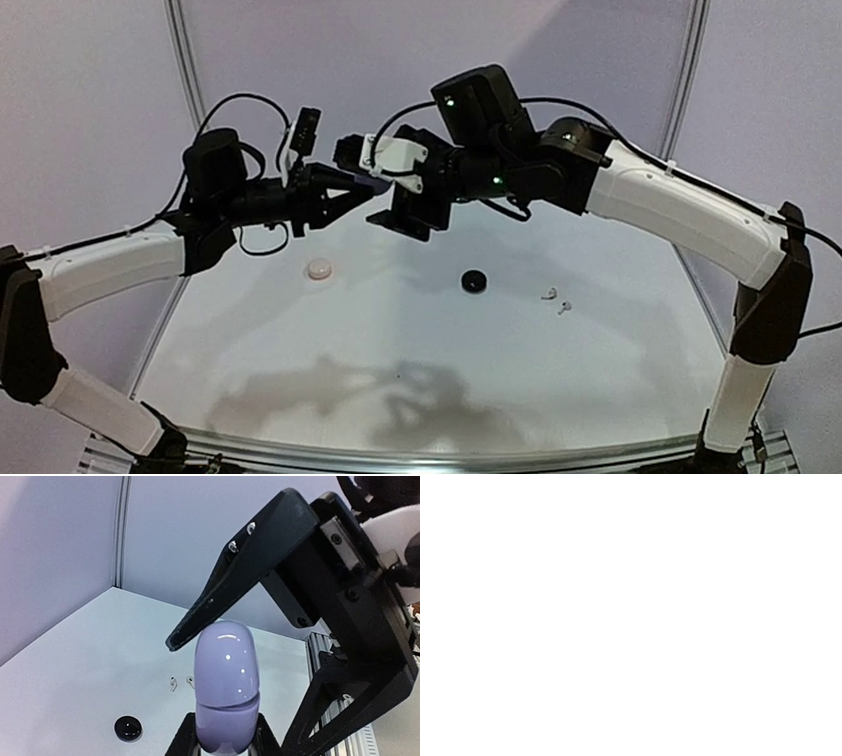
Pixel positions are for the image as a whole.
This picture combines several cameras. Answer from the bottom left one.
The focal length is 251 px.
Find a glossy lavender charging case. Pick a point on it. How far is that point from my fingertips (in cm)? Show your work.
Where the fingertips would meet: pixel (223, 724), depth ~ 9.3 cm
Glossy lavender charging case: pixel (225, 695), depth ~ 6.8 cm
Forward = object depth - fingertip depth = 6.8 - 9.3 = -2.5 cm
Right of the fingertips ~ 0.0 cm
Down from the fingertips ~ -2.4 cm
Distance = sqrt(forward**2 + right**2 + down**2) = sqrt((-2.5)**2 + 0.0**2 + (-2.4)**2) = 3.5 cm
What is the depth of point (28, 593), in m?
0.478
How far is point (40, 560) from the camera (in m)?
0.495
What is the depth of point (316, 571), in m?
0.127
